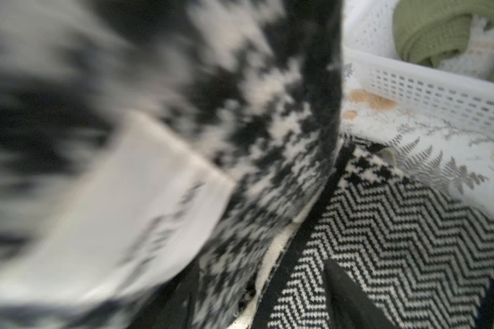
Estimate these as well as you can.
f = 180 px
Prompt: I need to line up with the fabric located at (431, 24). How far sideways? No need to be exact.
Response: 23 cm right.

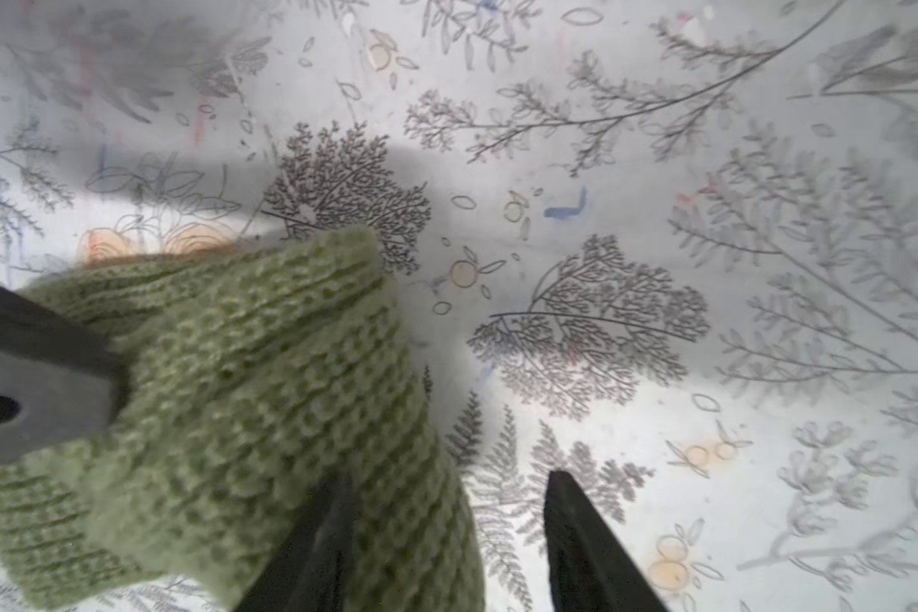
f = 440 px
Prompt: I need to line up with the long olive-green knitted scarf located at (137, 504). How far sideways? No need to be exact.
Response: 7 cm left.

